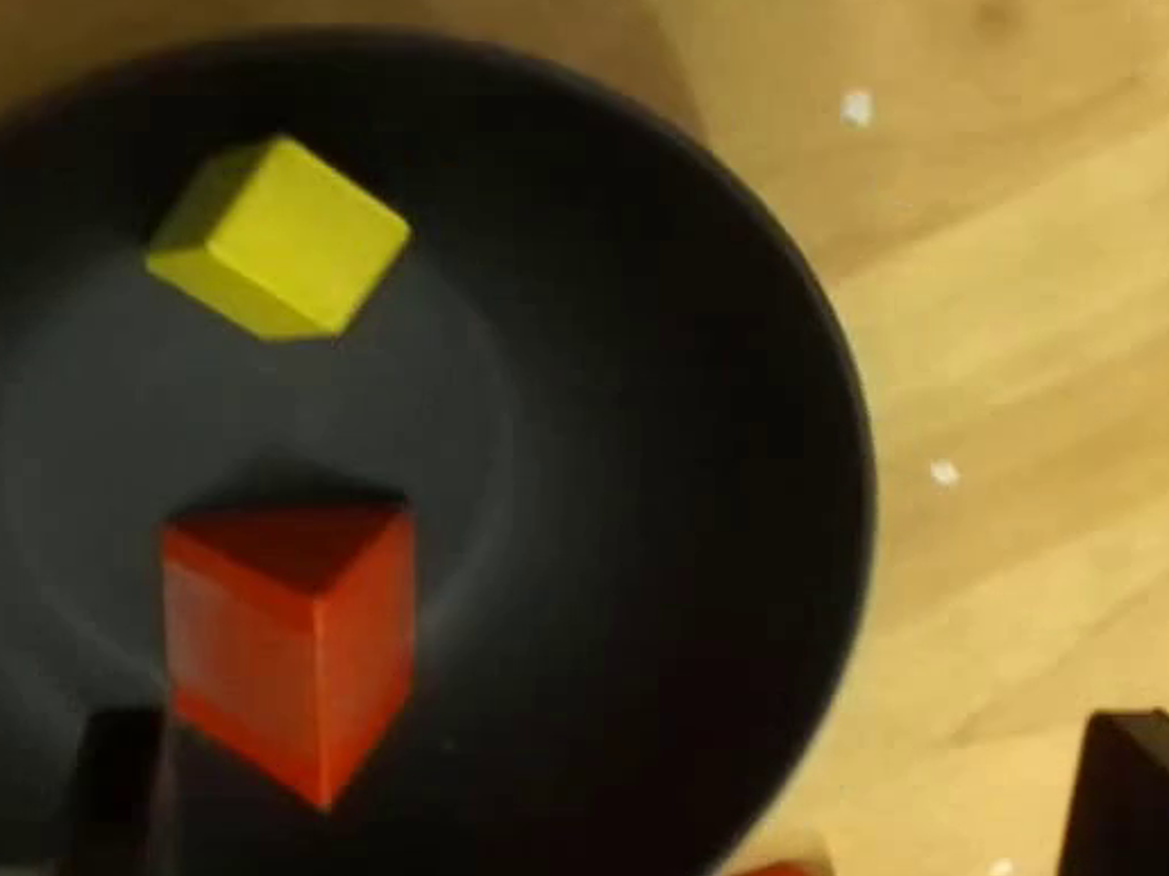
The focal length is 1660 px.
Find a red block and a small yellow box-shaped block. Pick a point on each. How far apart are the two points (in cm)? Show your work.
Red block: at (287, 579), depth ≈ 27.2 cm
Small yellow box-shaped block: at (275, 243), depth ≈ 24.9 cm
Gap across the image ≈ 5.0 cm
Depth gap = 27.2 - 24.9 = 2.3 cm
Total distance = sqrt(gap across the image^2 + depth gap^2) = sqrt(5.0^2 + 2.3^2) = 5.5 cm
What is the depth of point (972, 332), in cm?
31.2
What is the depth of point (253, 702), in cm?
28.2
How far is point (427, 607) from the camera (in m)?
0.31
